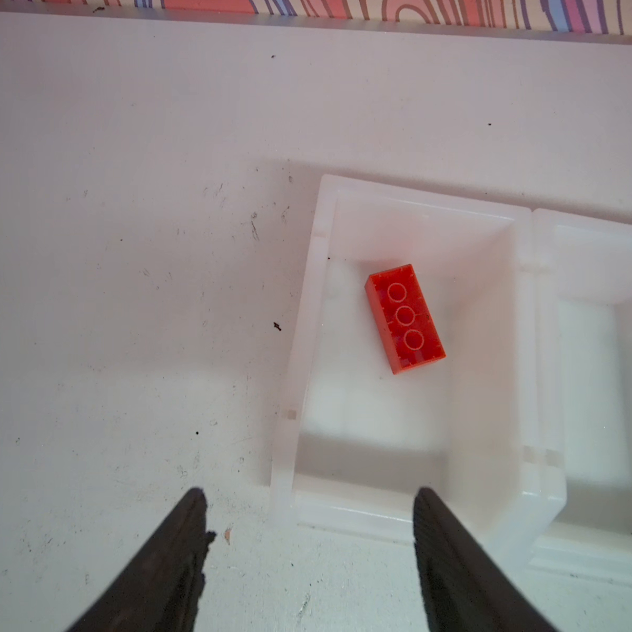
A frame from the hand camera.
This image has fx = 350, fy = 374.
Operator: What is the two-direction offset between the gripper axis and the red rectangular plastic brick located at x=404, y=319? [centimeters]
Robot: 6.7 cm to the right, 2.6 cm down
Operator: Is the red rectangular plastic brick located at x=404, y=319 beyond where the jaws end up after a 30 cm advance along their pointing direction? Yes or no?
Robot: no
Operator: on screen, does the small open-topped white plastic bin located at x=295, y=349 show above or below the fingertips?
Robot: above
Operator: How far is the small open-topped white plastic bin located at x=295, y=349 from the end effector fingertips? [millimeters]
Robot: 88 mm
